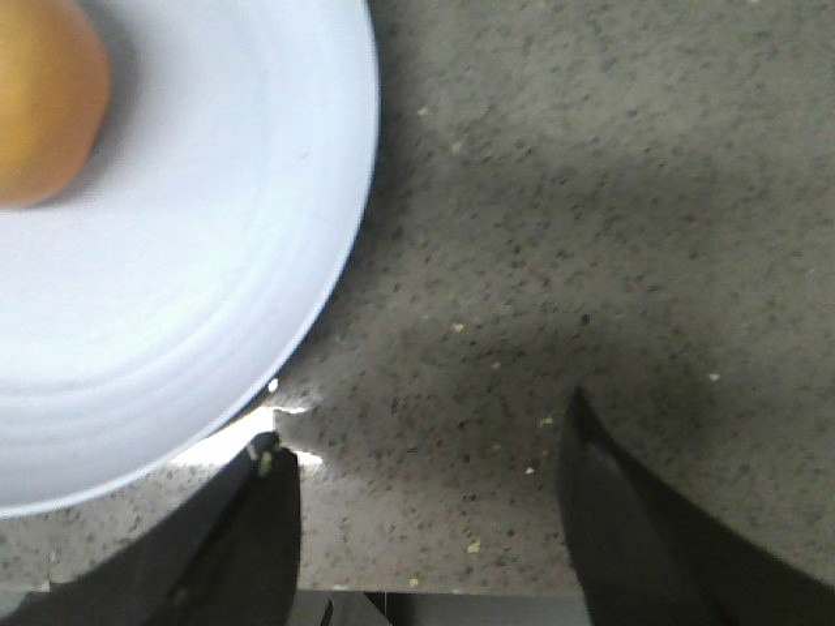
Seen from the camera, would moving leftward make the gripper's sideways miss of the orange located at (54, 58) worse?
no

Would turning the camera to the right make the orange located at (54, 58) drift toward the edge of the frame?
yes

